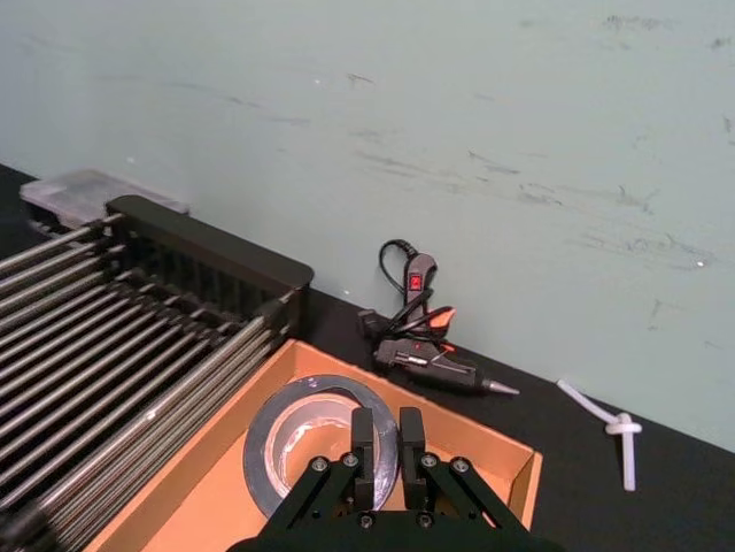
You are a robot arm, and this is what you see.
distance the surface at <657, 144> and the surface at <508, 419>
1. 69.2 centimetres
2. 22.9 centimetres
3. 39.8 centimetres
2. 22.9 centimetres
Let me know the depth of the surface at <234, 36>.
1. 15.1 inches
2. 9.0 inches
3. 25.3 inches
1. 15.1 inches
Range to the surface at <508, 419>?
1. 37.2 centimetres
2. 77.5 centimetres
1. 37.2 centimetres
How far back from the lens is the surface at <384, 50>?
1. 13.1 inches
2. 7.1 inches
1. 13.1 inches
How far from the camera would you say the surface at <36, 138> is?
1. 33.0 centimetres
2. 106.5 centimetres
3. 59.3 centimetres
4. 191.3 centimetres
3. 59.3 centimetres
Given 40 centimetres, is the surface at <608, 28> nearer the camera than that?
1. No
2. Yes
2. Yes
